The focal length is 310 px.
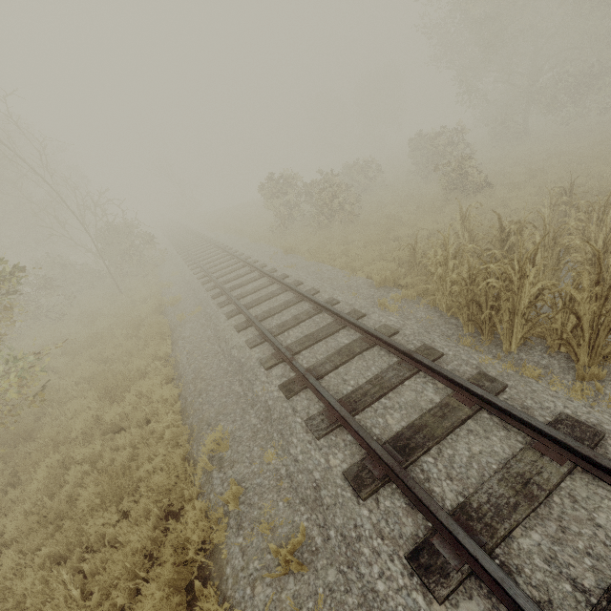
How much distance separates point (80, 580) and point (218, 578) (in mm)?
1972

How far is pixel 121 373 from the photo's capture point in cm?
792

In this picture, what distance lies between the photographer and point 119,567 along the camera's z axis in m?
3.69

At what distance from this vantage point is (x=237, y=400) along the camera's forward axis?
5727 mm

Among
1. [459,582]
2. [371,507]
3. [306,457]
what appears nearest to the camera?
[459,582]

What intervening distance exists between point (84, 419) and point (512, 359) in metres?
8.64

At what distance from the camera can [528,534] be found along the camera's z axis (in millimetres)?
2770

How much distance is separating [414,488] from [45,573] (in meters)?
4.82

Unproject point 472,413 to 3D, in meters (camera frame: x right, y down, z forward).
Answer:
(2.14, 1.39, 3.92)

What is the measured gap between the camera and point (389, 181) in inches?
893

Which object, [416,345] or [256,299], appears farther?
[256,299]

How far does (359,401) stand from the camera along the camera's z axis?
15.1 ft

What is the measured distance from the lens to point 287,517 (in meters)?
3.62

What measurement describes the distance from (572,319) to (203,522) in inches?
223

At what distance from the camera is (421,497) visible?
3059mm

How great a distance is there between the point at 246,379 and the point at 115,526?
288cm

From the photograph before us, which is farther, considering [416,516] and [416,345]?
[416,345]

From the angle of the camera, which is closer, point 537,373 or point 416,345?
point 537,373

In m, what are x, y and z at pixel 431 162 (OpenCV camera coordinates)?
(7.79, -8.85, 18.95)

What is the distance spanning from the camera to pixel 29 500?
17.1 ft

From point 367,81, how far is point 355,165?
110 feet

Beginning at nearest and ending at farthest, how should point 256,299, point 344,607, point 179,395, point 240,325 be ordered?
1. point 344,607
2. point 179,395
3. point 240,325
4. point 256,299

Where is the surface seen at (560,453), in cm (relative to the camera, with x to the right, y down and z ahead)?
(267, 155, 320)
